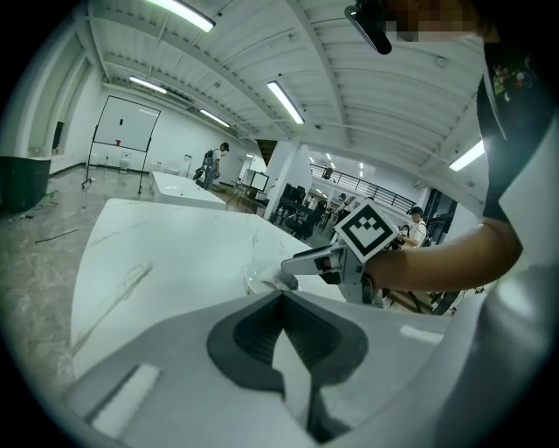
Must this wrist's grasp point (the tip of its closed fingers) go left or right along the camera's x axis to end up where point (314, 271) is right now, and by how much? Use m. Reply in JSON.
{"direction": "right", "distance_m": 0.046}

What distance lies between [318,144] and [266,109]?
170.6 centimetres

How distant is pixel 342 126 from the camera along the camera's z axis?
2107 millimetres

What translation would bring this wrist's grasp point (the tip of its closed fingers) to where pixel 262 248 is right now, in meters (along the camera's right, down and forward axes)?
(-0.068, 0.025, 0.316)

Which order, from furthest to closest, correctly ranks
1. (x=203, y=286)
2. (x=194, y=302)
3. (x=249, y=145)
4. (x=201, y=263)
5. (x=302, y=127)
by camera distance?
(x=249, y=145) > (x=302, y=127) > (x=201, y=263) > (x=203, y=286) > (x=194, y=302)

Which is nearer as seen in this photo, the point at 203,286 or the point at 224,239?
the point at 203,286

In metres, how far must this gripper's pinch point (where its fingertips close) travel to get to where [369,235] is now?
0.123

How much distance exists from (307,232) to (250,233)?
7.812 feet

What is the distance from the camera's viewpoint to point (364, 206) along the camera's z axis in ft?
0.533

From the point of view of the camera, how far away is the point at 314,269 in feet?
0.655

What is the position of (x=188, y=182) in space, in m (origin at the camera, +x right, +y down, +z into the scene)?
(-1.633, -0.737, 1.989)

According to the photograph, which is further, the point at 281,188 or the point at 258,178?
the point at 281,188

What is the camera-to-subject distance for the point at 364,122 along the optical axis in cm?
193.6

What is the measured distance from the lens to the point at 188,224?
353mm

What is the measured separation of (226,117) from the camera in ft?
11.722

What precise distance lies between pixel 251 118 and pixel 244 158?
209.5cm

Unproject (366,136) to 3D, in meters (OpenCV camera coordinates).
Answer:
(1.940, -2.000, 2.347)

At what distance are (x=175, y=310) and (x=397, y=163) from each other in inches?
154.17

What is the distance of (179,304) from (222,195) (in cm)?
531.6

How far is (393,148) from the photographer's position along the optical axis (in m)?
2.180

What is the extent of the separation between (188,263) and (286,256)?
0.293 metres

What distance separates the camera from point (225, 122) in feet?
12.487

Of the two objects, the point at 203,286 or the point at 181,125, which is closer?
the point at 203,286

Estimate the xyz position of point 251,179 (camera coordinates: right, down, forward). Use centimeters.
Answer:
(-82.3, -122.9, 349.4)

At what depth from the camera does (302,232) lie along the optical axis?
2773 millimetres

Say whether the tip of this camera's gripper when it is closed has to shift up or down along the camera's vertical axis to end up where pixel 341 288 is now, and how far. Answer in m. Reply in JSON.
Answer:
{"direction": "down", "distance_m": 0.055}

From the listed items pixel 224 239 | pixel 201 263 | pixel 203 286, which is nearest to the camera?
pixel 203 286
